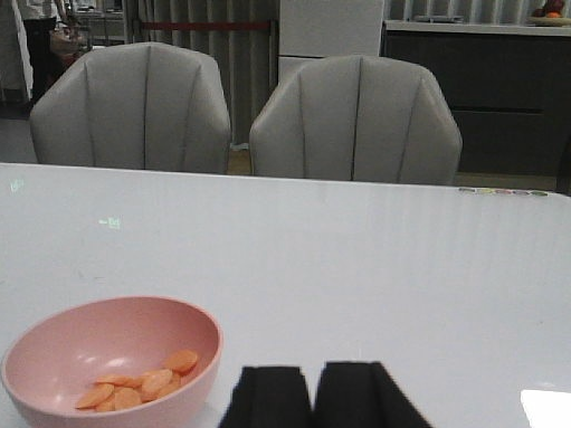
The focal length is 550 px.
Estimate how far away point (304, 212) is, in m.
0.769
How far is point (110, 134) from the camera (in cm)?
137.8
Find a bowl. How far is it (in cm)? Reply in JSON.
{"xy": [117, 335], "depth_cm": 40.7}
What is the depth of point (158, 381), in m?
0.378
